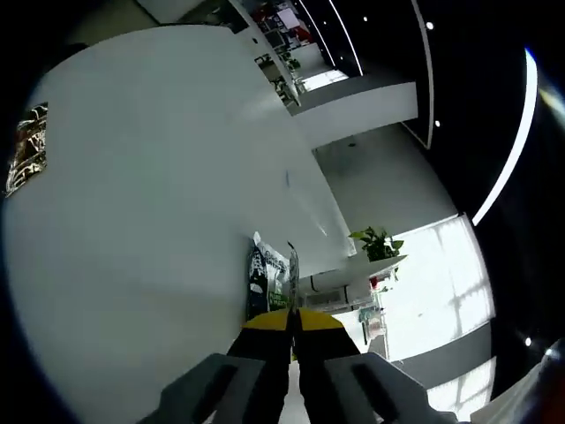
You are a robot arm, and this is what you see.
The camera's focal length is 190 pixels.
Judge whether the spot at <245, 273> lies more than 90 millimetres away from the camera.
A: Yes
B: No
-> A: Yes
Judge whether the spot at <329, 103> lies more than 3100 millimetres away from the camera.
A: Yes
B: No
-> B: No
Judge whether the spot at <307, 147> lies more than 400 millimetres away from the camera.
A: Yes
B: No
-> A: Yes
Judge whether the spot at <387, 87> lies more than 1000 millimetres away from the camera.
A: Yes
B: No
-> A: Yes
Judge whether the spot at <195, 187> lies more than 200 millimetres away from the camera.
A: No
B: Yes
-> A: No
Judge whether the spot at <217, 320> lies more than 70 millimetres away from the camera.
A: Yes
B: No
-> A: Yes
